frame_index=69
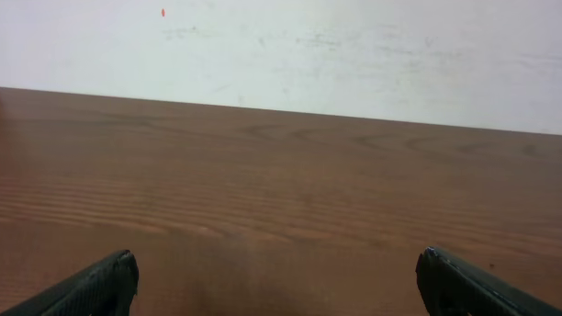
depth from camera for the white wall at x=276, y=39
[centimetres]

approx. 54.2 cm

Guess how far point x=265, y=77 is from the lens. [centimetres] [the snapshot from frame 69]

approx. 57.8 cm

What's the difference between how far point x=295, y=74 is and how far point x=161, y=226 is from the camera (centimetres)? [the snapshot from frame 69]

approx. 25.4 cm

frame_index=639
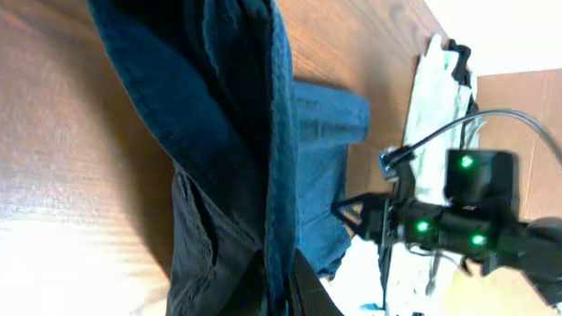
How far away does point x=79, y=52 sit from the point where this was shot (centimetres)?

approx. 22.3 cm

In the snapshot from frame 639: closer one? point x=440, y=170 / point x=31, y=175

point x=31, y=175

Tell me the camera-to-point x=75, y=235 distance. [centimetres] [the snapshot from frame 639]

approx. 23.3 cm

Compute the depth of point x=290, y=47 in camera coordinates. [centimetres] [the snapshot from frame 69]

approx. 55.0 cm

